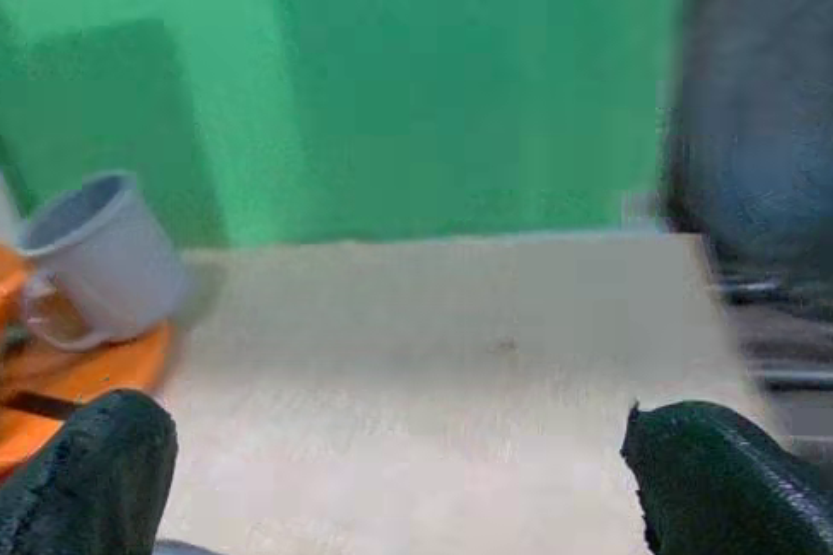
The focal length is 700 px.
Find the true width of the cup. Give it in mm. 96 mm.
What's the depth to the cup, in mm? 402 mm.
